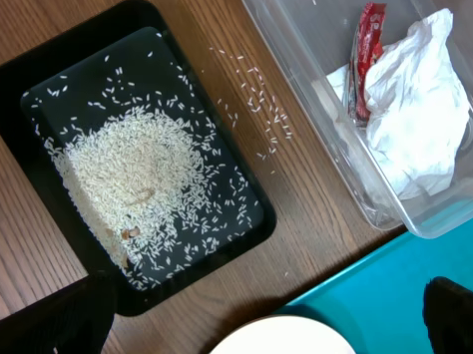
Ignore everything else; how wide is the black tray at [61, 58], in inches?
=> 7.7 in
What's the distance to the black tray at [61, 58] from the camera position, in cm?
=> 33.0 cm
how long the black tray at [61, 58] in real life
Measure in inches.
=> 11.3 in
